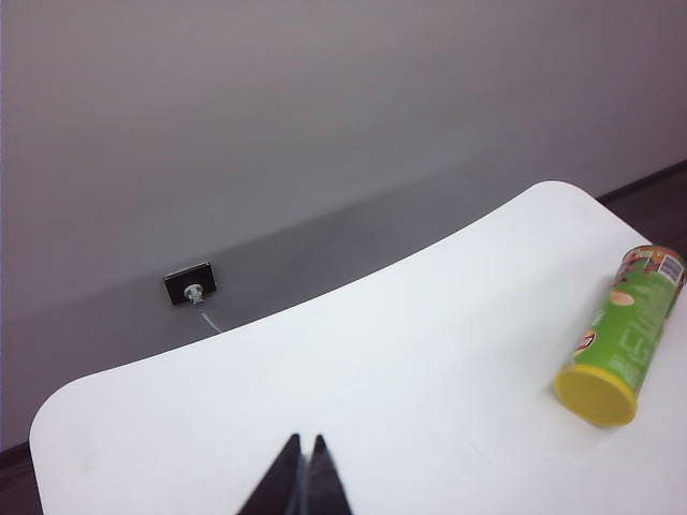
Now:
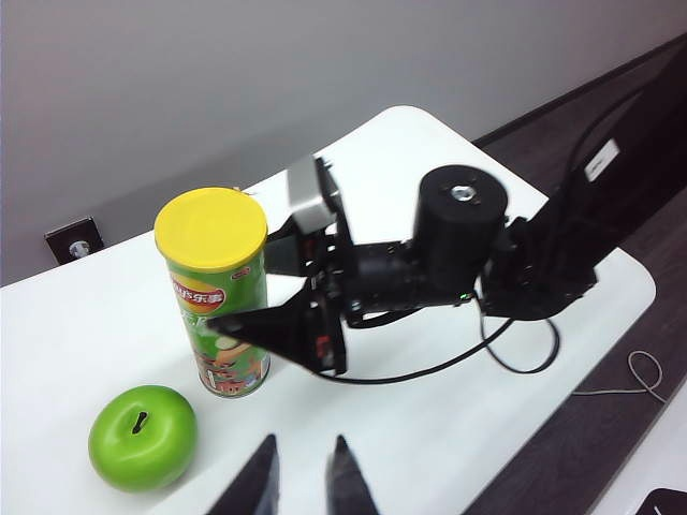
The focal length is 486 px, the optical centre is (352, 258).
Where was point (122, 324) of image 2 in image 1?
[254, 419]
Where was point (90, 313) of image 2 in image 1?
[222, 402]
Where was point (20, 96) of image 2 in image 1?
[164, 148]
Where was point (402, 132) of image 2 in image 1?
[555, 211]
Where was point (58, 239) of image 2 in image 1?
[176, 283]
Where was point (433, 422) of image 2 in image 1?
out of view
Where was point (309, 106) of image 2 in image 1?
[431, 162]
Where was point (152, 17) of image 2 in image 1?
[297, 76]
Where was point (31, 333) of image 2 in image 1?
[162, 418]
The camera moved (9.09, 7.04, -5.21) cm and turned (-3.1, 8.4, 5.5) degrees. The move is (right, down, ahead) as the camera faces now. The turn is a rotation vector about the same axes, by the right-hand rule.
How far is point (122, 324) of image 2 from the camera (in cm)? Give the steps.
In image 1: (254, 419)
Lens distortion: small
Without the rotation = (254, 419) rotated by (3.1, -8.4, -5.5) degrees = (195, 408)
Disparity in y = 408 - 324 = 84 px
Pixels from centre = 408 - 258 = 150 px
Depth = (focal length × move down - pixels from centre × move ahead) / disparity = (486 × 7.04 - 150 × (-5.21)) / 84 = (3421.44 - (-781.5)) / 84 = 4202.94 / 84 = 50.0 cm
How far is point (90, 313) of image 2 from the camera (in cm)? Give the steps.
In image 1: (222, 402)
Lens distortion: small
Without the rotation = (222, 402) rotated by (3.1, -8.4, -5.5) degrees = (159, 396)
Disparity in y = 396 - 313 = 83 px
Pixels from centre = 396 - 258 = 138 px
Depth = (focal length × move down - pixels from centre × move ahead) / disparity = (486 × 7.04 - 138 × (-5.21)) / 83 = (3421.44 - (-718.98)) / 83 = 4140.42 / 83 = 49.9 cm
